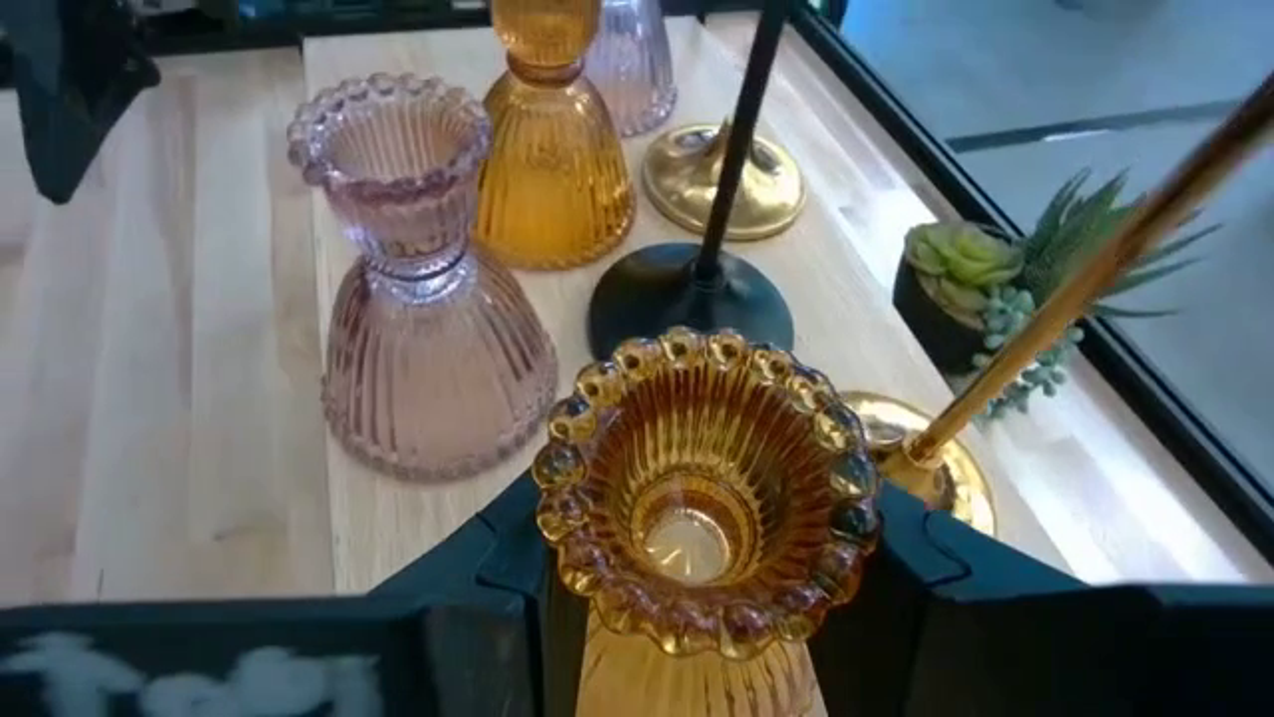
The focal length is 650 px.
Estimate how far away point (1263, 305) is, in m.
1.744
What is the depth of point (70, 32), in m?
0.237
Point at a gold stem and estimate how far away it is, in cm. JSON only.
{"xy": [1231, 142], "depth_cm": 9.1}
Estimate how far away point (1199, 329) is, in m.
1.671
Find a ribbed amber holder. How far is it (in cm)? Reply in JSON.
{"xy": [705, 471], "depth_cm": 9.0}
